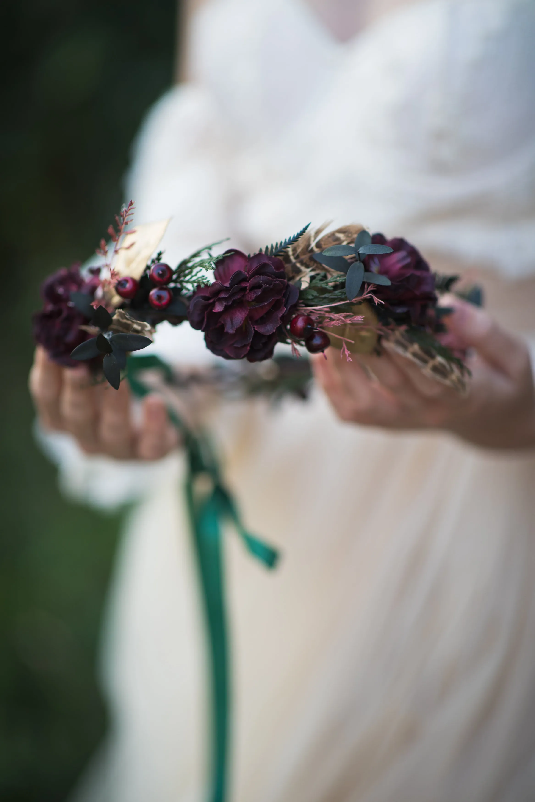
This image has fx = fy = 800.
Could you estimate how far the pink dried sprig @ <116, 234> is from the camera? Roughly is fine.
16 inches
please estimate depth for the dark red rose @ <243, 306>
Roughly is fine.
15 inches
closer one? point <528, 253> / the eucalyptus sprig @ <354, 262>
the eucalyptus sprig @ <354, 262>
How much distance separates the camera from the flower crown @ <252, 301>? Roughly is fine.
15 inches
